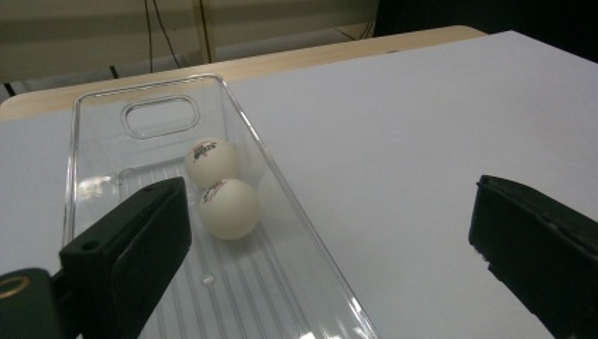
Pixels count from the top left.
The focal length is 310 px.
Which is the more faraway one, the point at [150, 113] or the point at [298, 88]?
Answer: the point at [298, 88]
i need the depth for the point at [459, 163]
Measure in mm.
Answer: ~291 millimeters
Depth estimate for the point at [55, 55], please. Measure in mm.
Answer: ~1153 millimeters
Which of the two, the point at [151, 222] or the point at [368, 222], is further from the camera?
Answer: the point at [368, 222]
